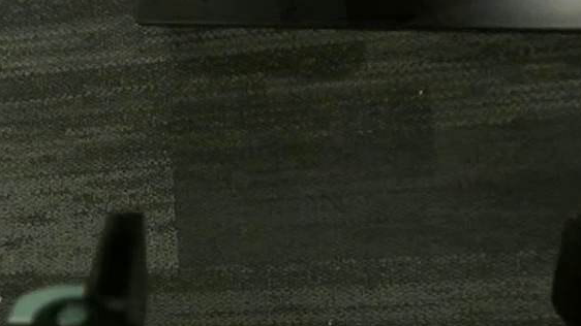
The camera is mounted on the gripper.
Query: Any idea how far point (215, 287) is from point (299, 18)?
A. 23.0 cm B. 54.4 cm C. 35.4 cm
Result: C.
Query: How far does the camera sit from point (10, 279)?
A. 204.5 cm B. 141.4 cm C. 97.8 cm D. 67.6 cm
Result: C.
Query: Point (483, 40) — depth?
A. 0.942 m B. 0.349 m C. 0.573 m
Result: A.
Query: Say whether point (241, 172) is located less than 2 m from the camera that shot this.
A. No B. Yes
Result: B.
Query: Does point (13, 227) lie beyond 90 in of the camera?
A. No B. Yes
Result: A.
